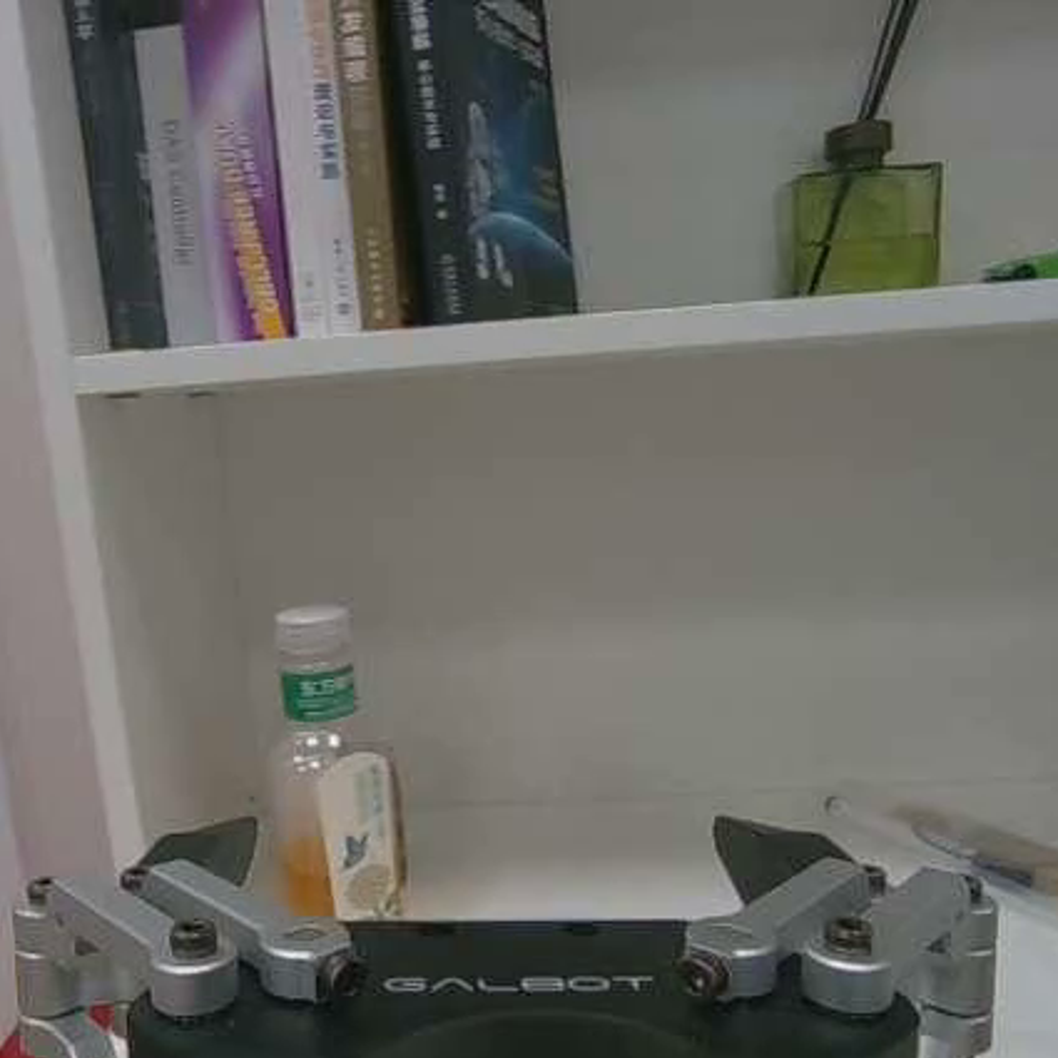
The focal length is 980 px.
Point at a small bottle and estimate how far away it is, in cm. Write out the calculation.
Location: (867, 217)
Opposite edges: (792, 207), (939, 207)
Span in pixels = 939 − 792 = 147 px
Real span ≈ 9.0 cm
Depth = focal length × real span / span in pixels = 980 × 9.0 / 147 = 60.0 cm
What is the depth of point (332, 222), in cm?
50.0
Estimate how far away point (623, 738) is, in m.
0.74
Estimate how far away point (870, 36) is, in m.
0.63
